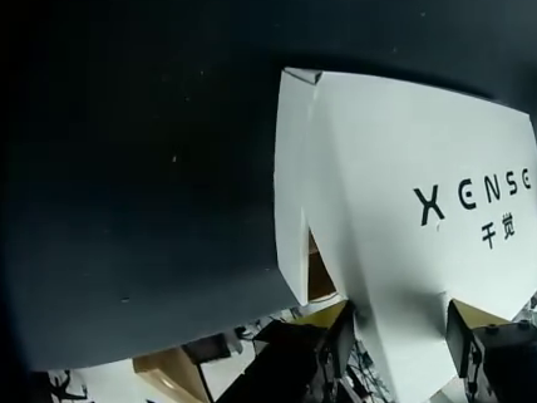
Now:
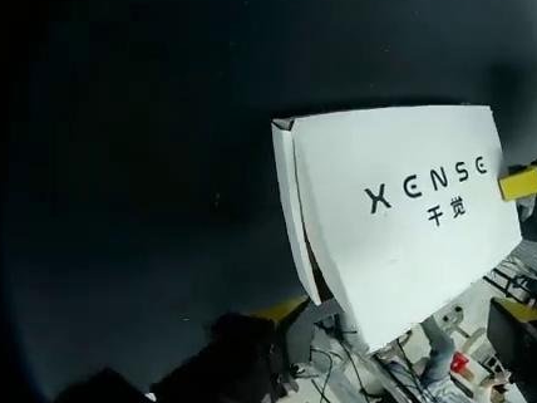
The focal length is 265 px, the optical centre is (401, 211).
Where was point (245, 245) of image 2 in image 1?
[210, 226]
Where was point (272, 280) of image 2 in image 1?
[238, 269]
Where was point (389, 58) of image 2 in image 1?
[439, 28]
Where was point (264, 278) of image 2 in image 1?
[228, 265]
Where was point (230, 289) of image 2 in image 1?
[186, 275]
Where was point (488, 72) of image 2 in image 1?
[526, 75]
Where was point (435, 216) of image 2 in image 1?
moved
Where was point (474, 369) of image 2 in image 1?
hidden
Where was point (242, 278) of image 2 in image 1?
[203, 264]
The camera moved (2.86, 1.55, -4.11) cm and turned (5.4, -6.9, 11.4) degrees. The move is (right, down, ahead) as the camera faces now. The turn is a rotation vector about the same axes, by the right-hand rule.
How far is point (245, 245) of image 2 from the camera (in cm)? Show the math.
Same point in image 1: (210, 226)
Lens distortion: too large to triangulate
Depth ≈ 17.6 cm
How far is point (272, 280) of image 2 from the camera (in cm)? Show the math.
Same point in image 1: (238, 269)
Lens distortion: too large to triangulate
Depth ≈ 20.4 cm
